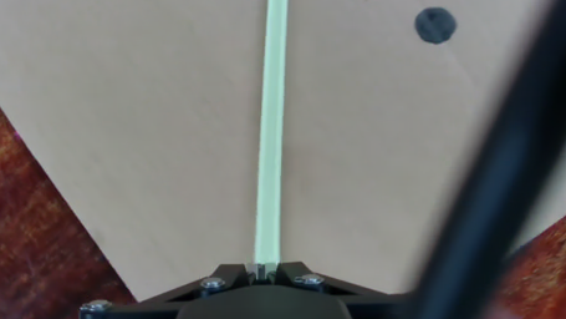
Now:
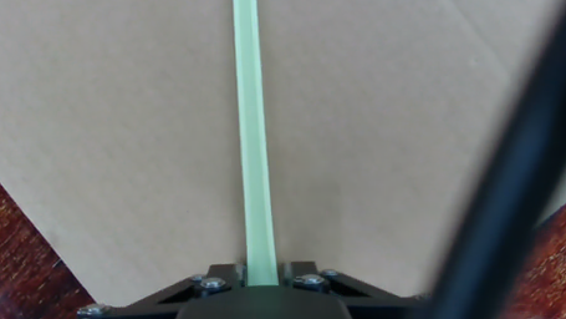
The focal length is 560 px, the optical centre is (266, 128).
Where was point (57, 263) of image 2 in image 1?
[100, 257]
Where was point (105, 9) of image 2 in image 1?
[156, 39]
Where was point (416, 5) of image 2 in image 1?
[424, 56]
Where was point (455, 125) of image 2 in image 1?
[451, 160]
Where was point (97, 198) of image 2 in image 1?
[139, 203]
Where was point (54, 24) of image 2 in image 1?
[111, 49]
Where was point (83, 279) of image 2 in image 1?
[122, 272]
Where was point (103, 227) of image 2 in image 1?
[142, 228]
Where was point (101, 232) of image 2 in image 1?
[140, 232]
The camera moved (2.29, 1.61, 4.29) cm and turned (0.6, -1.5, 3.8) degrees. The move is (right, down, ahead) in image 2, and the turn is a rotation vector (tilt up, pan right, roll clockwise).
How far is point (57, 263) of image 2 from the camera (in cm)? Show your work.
Match in image 1: (100, 257)
Lens distortion: small
With the camera's turn undone = (100, 257) rotated by (-0.6, 1.5, -3.8) degrees = (124, 272)
Shift in x = 124 - 57 = 67 px
Pixels from centre = 124 - 266 = -142 px
Depth = (focal length * move right - pixels from centre * move ahead) / shift = (560 * 2.29 - (-142) * 4.29) / 67 = (1282.4 - (-609.18)) / 67 = 1891.58 / 67 = 28.2 cm
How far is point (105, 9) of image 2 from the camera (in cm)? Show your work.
Match in image 1: (156, 39)
Lens distortion: small
With the camera's turn undone = (156, 39) rotated by (-0.6, 1.5, -3.8) degrees = (166, 52)
Shift in x = 166 - 105 = 61 px
Pixels from centre = 166 - 266 = -100 px
Depth = (focal length * move right - pixels from centre * move ahead) / shift = (560 * 2.29 - (-100) * 4.29) / 61 = (1282.4 - (-429)) / 61 = 1711.4 / 61 = 28.1 cm
